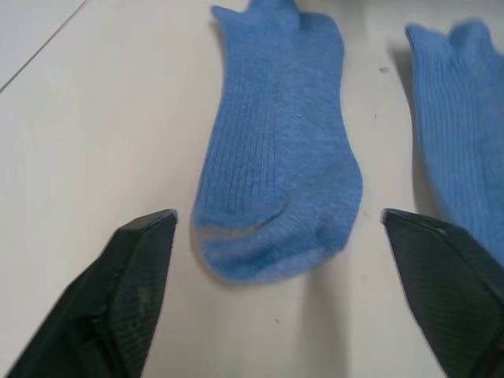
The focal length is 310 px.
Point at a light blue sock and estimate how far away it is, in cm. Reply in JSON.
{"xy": [280, 192], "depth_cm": 14.6}
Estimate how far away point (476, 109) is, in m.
0.182
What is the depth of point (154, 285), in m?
0.079
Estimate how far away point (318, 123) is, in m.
0.176
